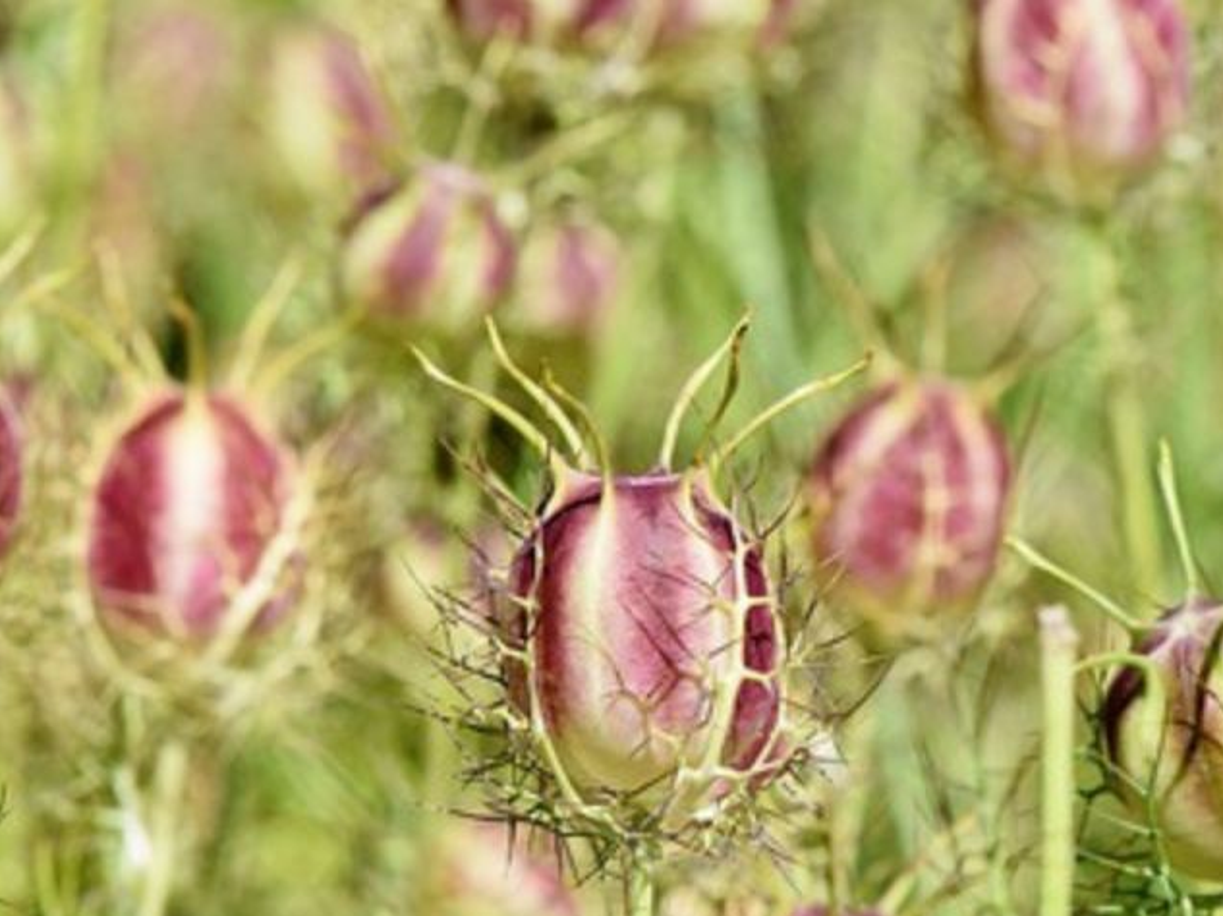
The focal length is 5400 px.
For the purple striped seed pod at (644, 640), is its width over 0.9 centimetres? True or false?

True

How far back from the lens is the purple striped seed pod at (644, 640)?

Estimated at 43.2 centimetres.

